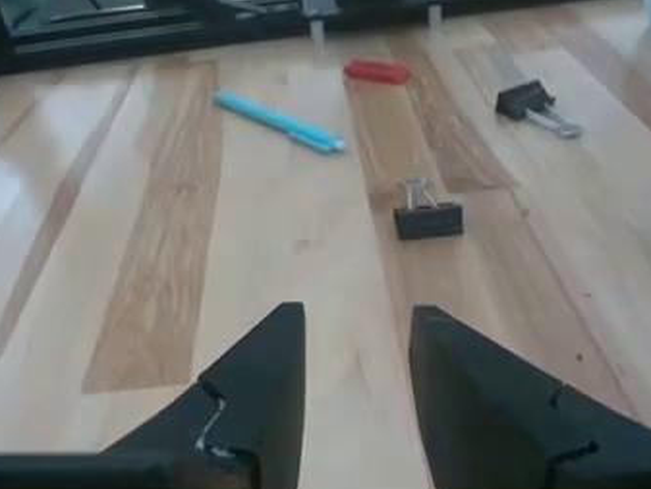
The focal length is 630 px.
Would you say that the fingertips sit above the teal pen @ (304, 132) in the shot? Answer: No
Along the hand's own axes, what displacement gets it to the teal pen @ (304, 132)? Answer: Left 0.9 cm; down 3.7 cm; forward 31.2 cm
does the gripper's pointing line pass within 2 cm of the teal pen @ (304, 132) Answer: No
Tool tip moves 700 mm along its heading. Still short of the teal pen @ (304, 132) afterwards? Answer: No
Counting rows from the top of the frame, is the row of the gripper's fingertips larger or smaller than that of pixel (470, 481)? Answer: Smaller
